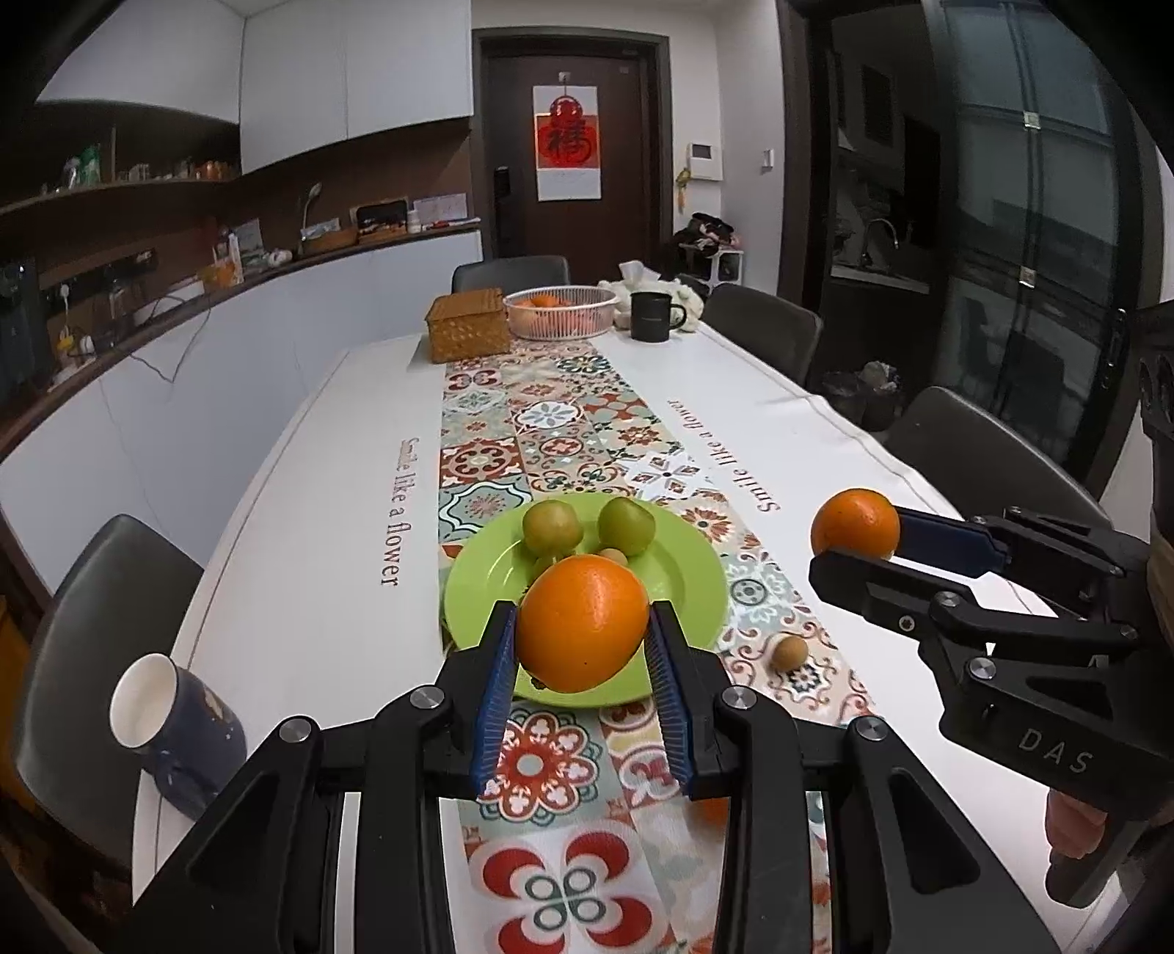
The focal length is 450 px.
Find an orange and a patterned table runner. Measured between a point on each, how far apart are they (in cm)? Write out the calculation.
Orange: at (585, 614), depth ≈ 10.2 cm
Patterned table runner: at (588, 849), depth ≈ 19.9 cm
Difference in the image plane ≈ 17.2 cm
Depth difference = 19.9 - 10.2 = 9.7 cm
Straight-line distance = sqrt(difference in the image plane^2 + depth difference^2) = sqrt(17.2^2 + 9.7^2) = 19.7 cm
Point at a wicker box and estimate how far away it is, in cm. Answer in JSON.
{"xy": [467, 323], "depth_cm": 80.2}
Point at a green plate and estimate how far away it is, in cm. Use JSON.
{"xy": [682, 571], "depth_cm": 36.0}
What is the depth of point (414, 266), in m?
1.60
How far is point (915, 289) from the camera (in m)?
1.84
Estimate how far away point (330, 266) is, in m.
1.48
